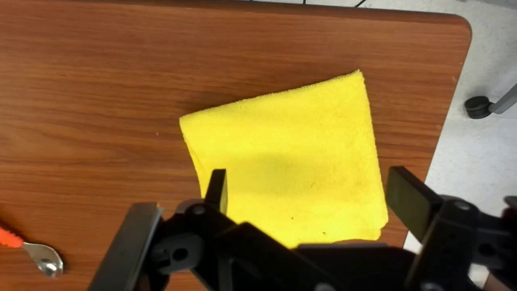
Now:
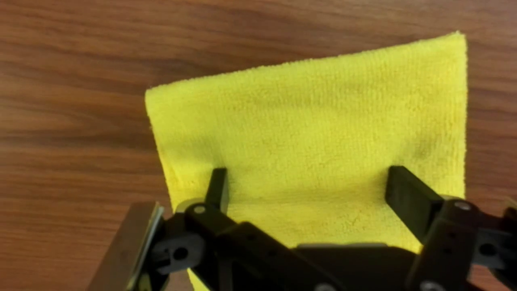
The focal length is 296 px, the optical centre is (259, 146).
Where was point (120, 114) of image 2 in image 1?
[142, 148]
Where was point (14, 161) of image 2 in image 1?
[84, 175]
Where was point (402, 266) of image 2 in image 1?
on the gripper
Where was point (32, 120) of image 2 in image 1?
[93, 153]
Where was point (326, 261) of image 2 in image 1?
on the gripper
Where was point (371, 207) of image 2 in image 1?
[291, 199]
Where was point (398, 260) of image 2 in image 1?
on the gripper
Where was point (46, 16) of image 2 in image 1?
[98, 99]
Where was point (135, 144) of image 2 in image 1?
[151, 165]
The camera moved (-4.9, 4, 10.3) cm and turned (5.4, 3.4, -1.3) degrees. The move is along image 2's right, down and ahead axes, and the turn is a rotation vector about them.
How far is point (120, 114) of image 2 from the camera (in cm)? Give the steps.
Same point in image 1: (142, 148)
Lens distortion: small
Corrected for the turn = (142, 148) rotated by (-5.4, -3.4, 1.3) degrees = (120, 173)
Parallax in y = 173 - 114 = 59 px
Pixels from centre = 173 - 146 = 27 px
Depth = (focal length * move down - pixels from centre * move ahead) / parallax = (296 * 4 - 27 * 10.3) / 59 = (1184 - 278.1) / 59 = 905.9 / 59 = 15.4 cm
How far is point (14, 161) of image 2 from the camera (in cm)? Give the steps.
Same point in image 1: (84, 175)
Lens distortion: small
Corrected for the turn = (84, 175) rotated by (-5.4, -3.4, 1.3) degrees = (56, 201)
Parallax in x = 56 - 14 = 42 px
Pixels from centre = 56 - 259 = -203 px
Depth = (focal length * move right - pixels from centre * move ahead) / parallax = (296 * (-4.9) - (-203) * 10.3) / 42 = (-1450.4 - (-2090.9)) / 42 = 640.5 / 42 = 15.2 cm
